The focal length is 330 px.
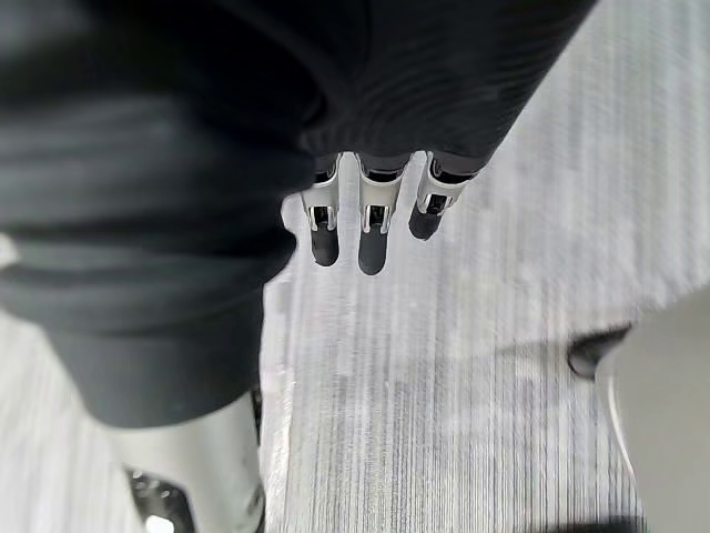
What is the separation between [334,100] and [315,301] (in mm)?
567

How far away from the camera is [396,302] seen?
583 mm

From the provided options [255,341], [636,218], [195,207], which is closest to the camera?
[195,207]

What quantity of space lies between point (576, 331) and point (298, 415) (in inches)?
18.65

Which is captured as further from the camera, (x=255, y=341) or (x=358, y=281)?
(x=358, y=281)

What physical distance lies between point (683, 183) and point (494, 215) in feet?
0.821

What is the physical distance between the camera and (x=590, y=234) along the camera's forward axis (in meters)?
0.503

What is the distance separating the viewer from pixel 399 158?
10.9 cm

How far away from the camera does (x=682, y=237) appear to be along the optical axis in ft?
1.512

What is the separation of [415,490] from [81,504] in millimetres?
808

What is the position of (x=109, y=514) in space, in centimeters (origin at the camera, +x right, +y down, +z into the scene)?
(-52.7, 52.8, 75.1)

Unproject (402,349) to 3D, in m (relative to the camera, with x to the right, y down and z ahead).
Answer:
(0.096, 0.114, 0.554)

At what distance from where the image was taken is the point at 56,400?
874mm

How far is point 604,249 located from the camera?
49.6 cm

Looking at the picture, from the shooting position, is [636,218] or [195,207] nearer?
[195,207]

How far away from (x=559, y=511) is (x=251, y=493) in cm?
61.4

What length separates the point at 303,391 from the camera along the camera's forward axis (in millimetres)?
612

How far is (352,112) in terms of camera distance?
66 millimetres

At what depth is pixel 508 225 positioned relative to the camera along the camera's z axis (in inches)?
21.48

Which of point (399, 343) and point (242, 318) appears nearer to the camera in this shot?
point (242, 318)

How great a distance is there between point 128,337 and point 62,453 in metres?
1.122

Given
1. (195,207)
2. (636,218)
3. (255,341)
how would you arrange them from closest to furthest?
(195,207) < (255,341) < (636,218)

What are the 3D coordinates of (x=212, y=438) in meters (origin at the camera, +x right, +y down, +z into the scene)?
(-0.024, 0.028, 0.061)
